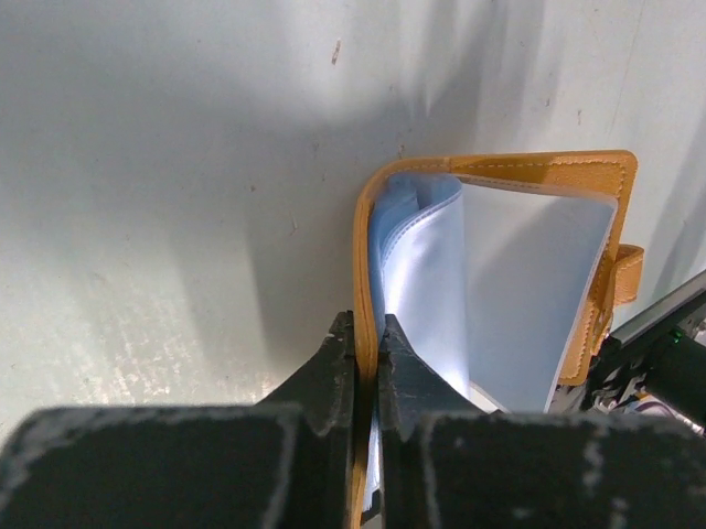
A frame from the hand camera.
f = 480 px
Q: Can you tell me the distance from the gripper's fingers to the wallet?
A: 44 millimeters.
